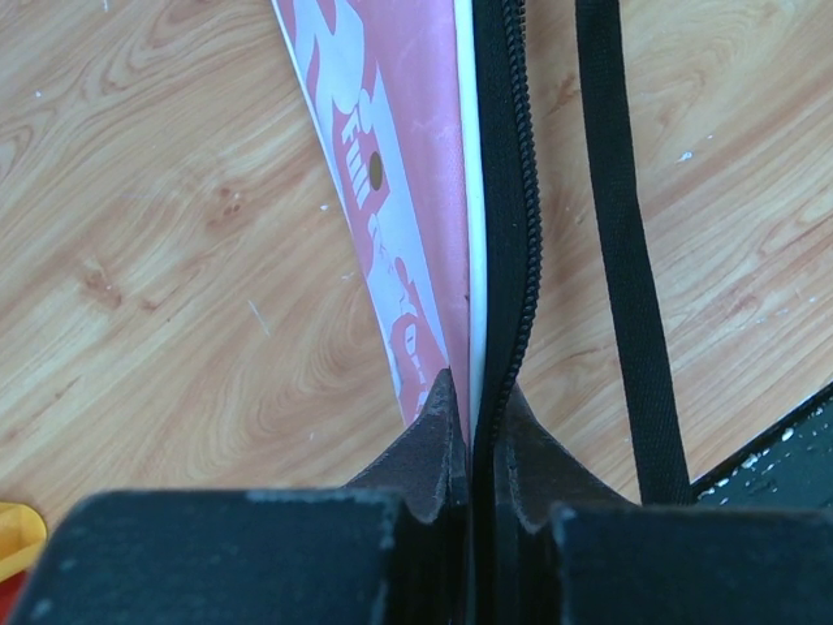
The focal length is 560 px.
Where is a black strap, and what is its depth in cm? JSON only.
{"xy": [631, 287], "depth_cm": 29.3}
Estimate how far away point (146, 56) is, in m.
0.315
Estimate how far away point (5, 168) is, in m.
0.323
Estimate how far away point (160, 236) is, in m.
0.315
